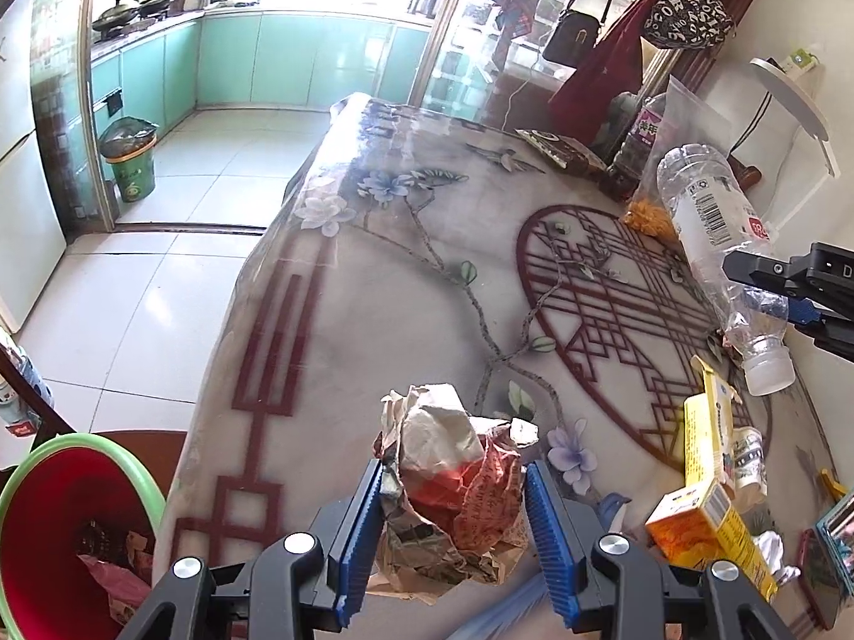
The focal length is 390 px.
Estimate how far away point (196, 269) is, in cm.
111.1
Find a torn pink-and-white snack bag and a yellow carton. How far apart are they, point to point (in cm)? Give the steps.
Torn pink-and-white snack bag: at (455, 524), depth ≈ 10.0 cm
Yellow carton: at (707, 410), depth ≈ 28.4 cm
Gap across the image ≈ 21.7 cm
Depth gap = 28.4 - 10.0 = 18.4 cm
Total distance = √(gap across the image² + depth gap²) = √(21.7² + 18.4²) = 28.5 cm
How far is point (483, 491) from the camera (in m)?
0.098
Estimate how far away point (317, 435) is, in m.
0.224
